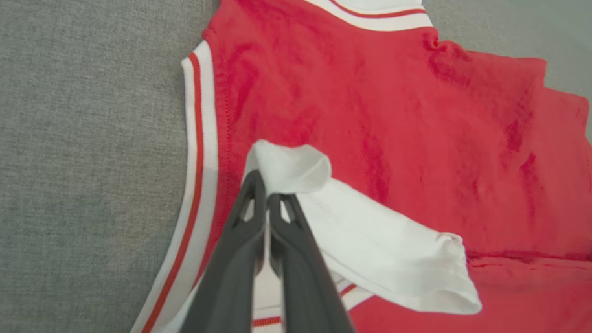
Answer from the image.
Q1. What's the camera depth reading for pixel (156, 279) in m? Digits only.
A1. 0.130

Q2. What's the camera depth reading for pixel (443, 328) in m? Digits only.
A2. 0.204

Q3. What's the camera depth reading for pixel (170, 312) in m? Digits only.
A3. 0.131

